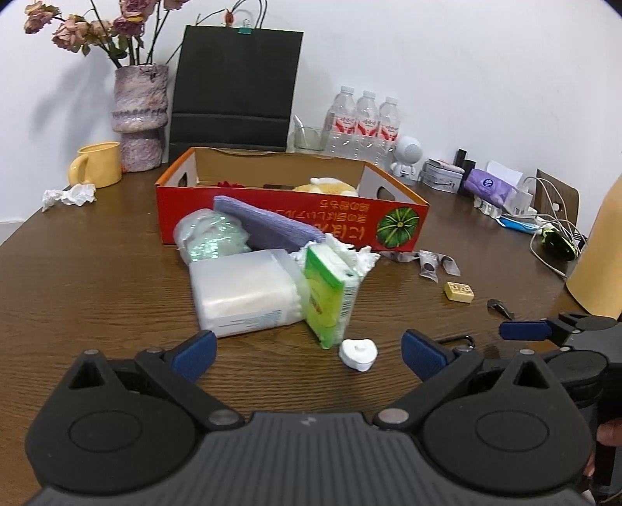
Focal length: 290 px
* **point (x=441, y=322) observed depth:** 26.5 cm.
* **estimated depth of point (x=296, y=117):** 67.4 cm.
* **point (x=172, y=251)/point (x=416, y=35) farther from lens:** Point (x=416, y=35).
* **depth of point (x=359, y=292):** 28.7 cm.
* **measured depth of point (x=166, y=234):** 30.2 cm.
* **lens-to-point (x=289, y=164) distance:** 50.9 cm.
